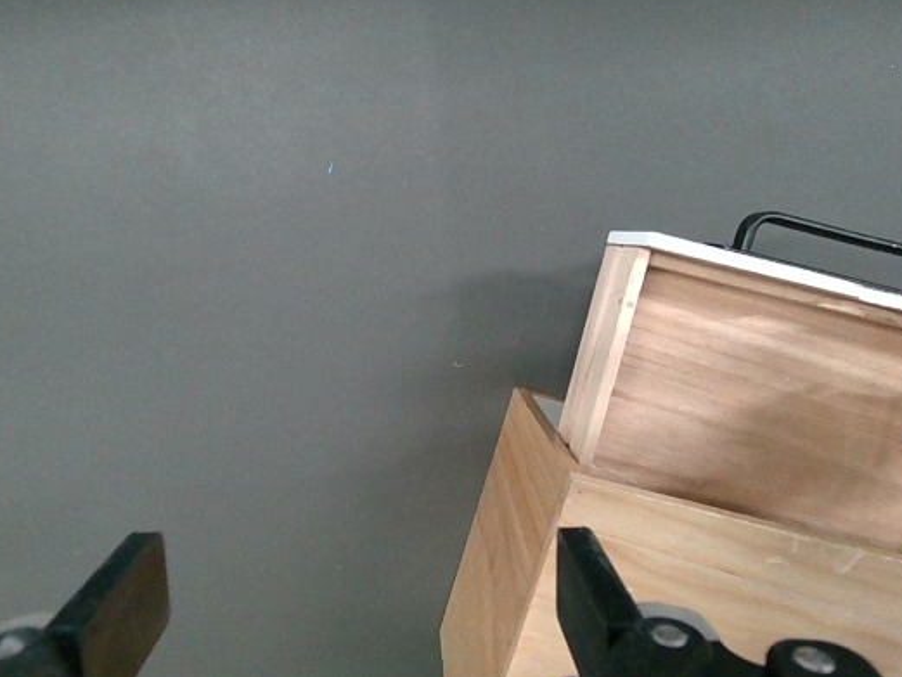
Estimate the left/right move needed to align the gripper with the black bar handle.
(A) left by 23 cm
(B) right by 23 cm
(B)
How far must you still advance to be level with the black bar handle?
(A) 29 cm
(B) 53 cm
(A)
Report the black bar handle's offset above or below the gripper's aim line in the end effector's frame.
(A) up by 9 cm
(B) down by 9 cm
(A)
